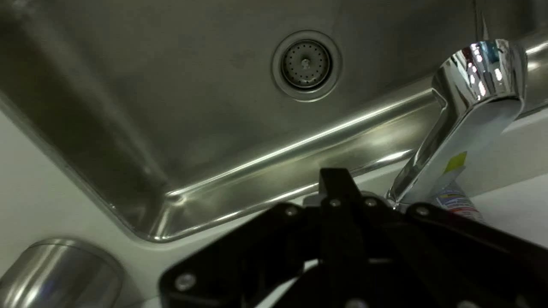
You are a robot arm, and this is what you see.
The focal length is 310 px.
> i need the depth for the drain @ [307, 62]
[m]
0.509m
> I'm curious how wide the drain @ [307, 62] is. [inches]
4.3in
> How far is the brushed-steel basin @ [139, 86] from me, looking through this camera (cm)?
52.6cm
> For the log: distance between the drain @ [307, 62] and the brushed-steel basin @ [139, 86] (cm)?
28.1cm
